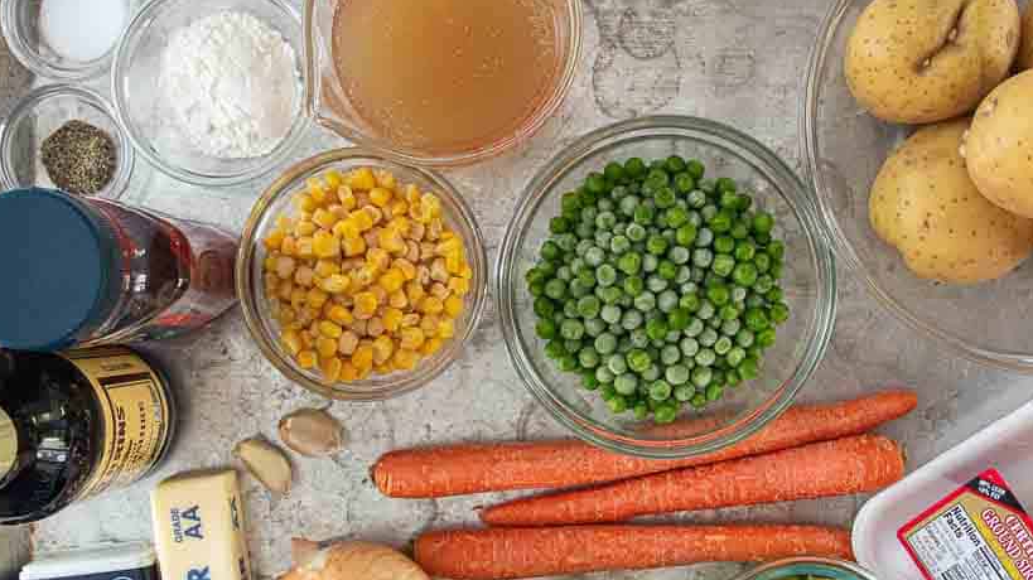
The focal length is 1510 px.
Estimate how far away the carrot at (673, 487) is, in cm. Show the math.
Opposite edges: (482, 519), (903, 458)
Real size ≈ 18.7 cm
Size in the image = √((903 - 482)² + (519 - 458)²) = 425 px
Depth = focal length × real size / size in the image = 1510 × 18.7 / 425 = 66.4 cm
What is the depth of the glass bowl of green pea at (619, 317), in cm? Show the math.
Opposite edges: (492, 287), (838, 287)
Real size ≈ 14.4 cm
Size in the image = 838 - 492 = 346 px
Depth = focal length × real size / size in the image = 1510 × 14.4 / 346 = 62.8 cm
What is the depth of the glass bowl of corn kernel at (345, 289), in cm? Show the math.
Opposite edges: (360, 148), (360, 400)
Real size ≈ 10.4 cm
Size in the image = 400 - 148 = 252 px
Depth = focal length × real size / size in the image = 1510 × 10.4 / 252 = 62.3 cm
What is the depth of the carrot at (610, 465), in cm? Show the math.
Opposite edges: (371, 479), (904, 414)
Real size ≈ 23.4 cm
Size in the image = √((904 - 371)² + (479 - 414)²) = 537 px
Depth = focal length × real size / size in the image = 1510 × 23.4 / 537 = 65.8 cm
